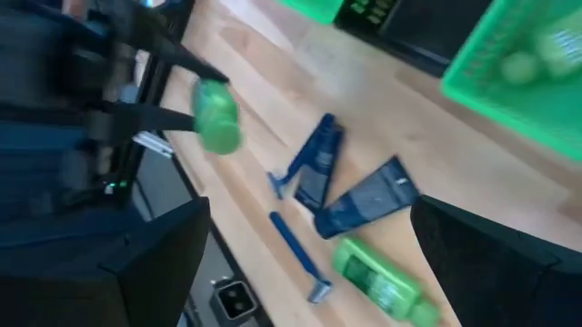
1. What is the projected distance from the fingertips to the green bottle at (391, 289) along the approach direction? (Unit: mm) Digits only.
97
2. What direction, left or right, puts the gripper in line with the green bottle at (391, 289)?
right
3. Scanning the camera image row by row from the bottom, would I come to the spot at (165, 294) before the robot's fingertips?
yes
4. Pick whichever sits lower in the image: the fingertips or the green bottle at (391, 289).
the green bottle at (391, 289)
